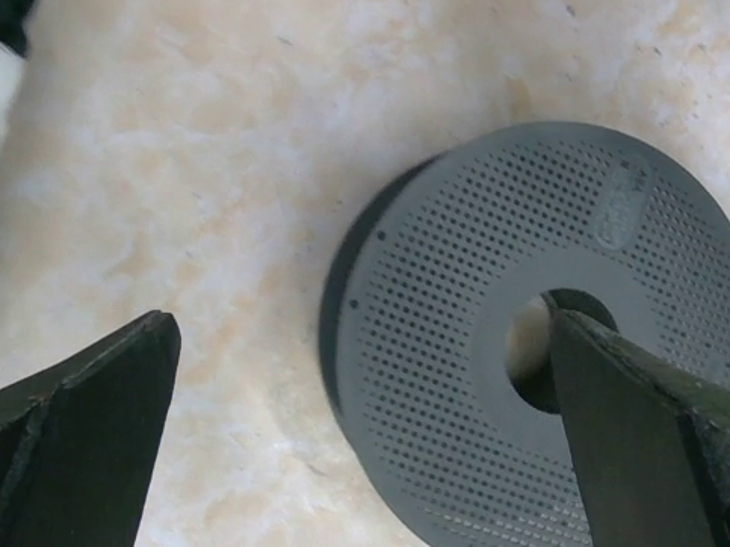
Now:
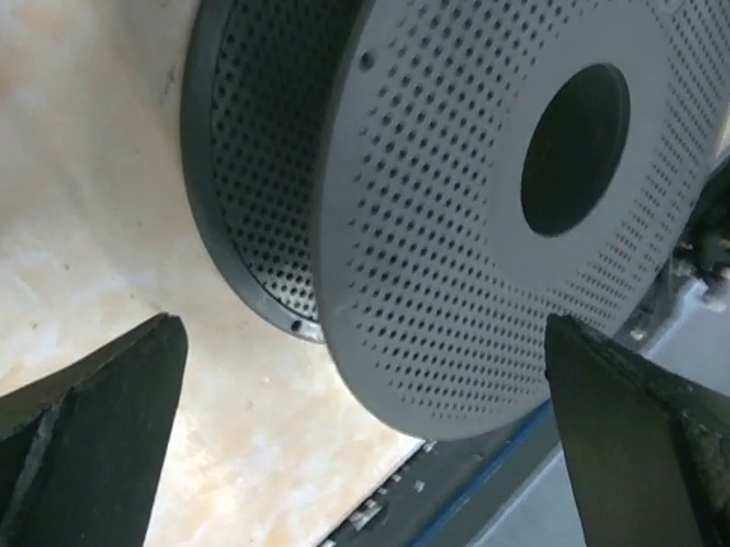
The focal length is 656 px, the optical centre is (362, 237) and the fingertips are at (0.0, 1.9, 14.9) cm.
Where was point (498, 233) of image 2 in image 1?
[491, 407]
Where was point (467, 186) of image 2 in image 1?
[449, 372]
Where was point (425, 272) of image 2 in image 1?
[435, 430]
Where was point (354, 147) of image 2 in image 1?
[354, 347]
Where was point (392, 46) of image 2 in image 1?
[367, 296]
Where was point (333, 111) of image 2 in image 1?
[339, 329]
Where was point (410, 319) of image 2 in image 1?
[434, 464]
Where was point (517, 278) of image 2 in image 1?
[526, 444]
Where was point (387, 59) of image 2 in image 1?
[366, 302]
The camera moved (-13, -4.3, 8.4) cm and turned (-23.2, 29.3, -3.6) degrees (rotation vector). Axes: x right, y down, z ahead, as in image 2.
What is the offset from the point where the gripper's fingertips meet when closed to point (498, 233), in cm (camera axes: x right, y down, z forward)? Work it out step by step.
Match in image 1: (491, 407)
Lens distortion: small
With the camera's turn undone = (491, 407) rotated by (23.2, -29.3, 3.6) degrees = (140, 129)
Parallax in x = 140 − 498 = -358 px
Pixels from centre = 140 − 362 = -222 px
Depth = (focal length × move right − pixels from centre × move ahead) ÷ parallax = (656 × (-13) − (-222) × 8.4) ÷ (-358) = (-8528 − (-1864.8)) ÷ (-358) = -6663.2 ÷ (-358) = 18.6 cm
Right of the camera = (x − centre x) × depth ÷ focal length = (498 − 362) × 18.6 ÷ 656 = 3.9 cm
Down from the camera = (y − centre y) × depth ÷ focal length = (233 − 237) × 18.6 ÷ 656 = -0.1 cm
From the fingertips = (right, down, depth) − fingertips = (3.9, -0.1, 18.6) − (0.0, 1.9, 14.9) = (3.9, -2.0, 3.7) cm
Would closing now pinch that exact spot? no
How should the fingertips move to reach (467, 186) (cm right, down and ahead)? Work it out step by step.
Match in image 1: (449, 372)
Lens distortion: small
With the camera's turn undone = (449, 372) rotated by (23.2, -29.3, 3.6) degrees = (95, 91)
Parallax in x = 95 − 467 = -372 px
Pixels from centre = 95 − 362 = -267 px
Depth = (focal length × move right − pixels from centre × move ahead) ÷ parallax = (656 × (-13) − (-267) × 8.4) ÷ (-372) = (-8528 − (-2242.8)) ÷ (-372) = -6285.2 ÷ (-372) = 16.9 cm
Right of the camera = (x − centre x) × depth ÷ focal length = (467 − 362) × 16.9 ÷ 656 = 2.7 cm
Down from the camera = (y − centre y) × depth ÷ focal length = (186 − 237) × 16.9 ÷ 656 = -1.3 cm
From the fingertips = (right, down, depth) − fingertips = (2.7, -1.3, 16.9) − (0.0, 1.9, 14.9) = (2.7, -3.2, 2.0) cm
Would closing now pinch that exact spot? no
